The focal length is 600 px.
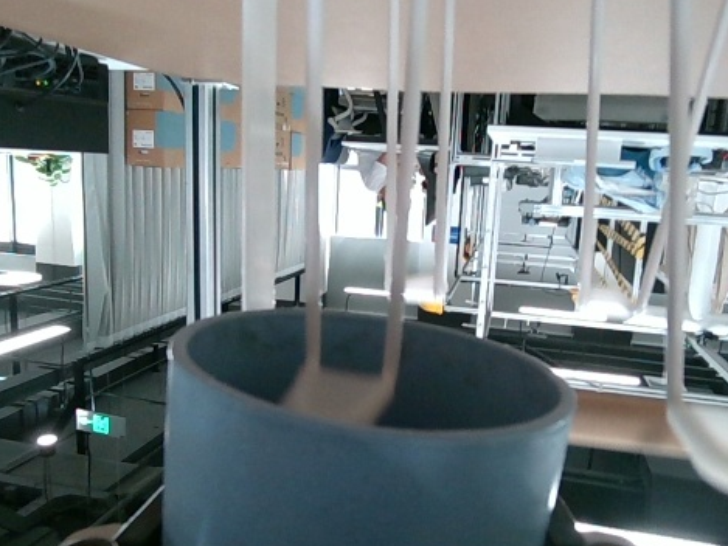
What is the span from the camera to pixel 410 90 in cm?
17.1

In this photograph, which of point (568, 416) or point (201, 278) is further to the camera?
point (201, 278)

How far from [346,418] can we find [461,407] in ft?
0.093

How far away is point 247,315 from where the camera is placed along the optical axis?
134mm

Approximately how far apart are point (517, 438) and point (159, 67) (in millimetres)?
799

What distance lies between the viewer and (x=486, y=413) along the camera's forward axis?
5.41 inches

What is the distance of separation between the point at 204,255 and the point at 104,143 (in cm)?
22.3

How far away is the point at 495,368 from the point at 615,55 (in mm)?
476

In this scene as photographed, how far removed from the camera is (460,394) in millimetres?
142

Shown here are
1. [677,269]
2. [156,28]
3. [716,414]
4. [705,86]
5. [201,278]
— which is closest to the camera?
[716,414]

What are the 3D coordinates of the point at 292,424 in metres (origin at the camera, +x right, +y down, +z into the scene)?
(-0.010, 0.021, 0.085)

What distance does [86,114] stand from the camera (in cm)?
80.6

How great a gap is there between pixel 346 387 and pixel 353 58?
53.9cm

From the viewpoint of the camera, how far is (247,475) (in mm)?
88

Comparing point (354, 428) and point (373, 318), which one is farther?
point (373, 318)

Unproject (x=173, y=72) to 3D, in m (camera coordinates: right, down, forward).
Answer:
(-0.250, -0.264, 0.803)

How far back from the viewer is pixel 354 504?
0.276 ft

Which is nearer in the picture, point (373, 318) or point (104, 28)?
point (373, 318)

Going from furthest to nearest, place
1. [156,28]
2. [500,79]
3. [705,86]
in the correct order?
1. [500,79]
2. [156,28]
3. [705,86]

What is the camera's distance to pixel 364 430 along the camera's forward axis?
0.084 meters

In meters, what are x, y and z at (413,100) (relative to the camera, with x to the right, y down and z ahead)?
(0.014, -0.049, 0.172)

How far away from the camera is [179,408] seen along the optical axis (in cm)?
9.9

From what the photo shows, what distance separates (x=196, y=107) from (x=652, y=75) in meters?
0.636
